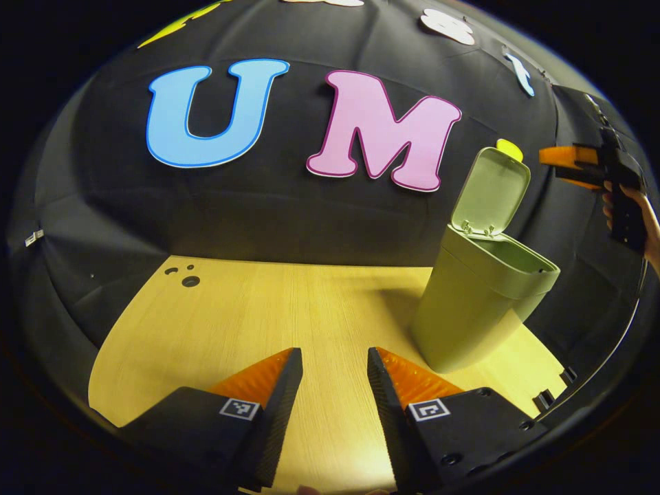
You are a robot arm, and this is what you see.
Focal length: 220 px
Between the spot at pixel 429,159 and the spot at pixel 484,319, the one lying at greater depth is the spot at pixel 429,159.
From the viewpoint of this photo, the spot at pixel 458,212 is 361 mm away.
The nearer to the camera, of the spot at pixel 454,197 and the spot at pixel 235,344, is the spot at pixel 235,344.
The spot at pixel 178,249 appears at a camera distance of 569 mm.
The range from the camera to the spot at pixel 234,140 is 381 mm.
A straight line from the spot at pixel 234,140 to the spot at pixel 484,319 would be 588 mm long.
